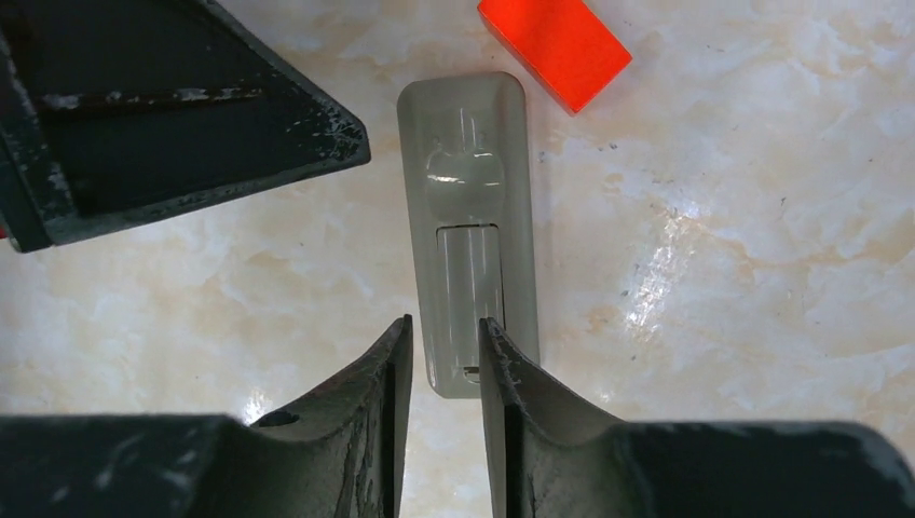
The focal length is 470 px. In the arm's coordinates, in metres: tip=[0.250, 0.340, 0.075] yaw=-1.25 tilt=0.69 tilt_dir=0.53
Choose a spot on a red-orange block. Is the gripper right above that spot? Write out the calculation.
Red-orange block: at (550, 31)
Where the gripper would land: (463, 296)
Offset right in the image ≈ 0.030 m
Offset up in the image ≈ 0.096 m
Image right, in the arm's axes = (cos(yaw), sin(yaw)) = (cos(-1.25), sin(-1.25)) = (0.315, -0.949)
Image up, in the arm's axes = (-sin(yaw), cos(yaw)) = (0.949, 0.315)
Move = offset right * image right + offset up * image up = 0.030 * (0.315, -0.949) + 0.096 * (0.949, 0.315) = (0.101, 0.002) m
Goal = tip + move = (0.250, 0.340) + (0.101, 0.002) = (0.351, 0.342) m
Distance to move = sqrt(0.101^2 + 0.002^2) = 0.101 m
Lined up (within 0.02 m)? 0.101 >= 0.02, so no
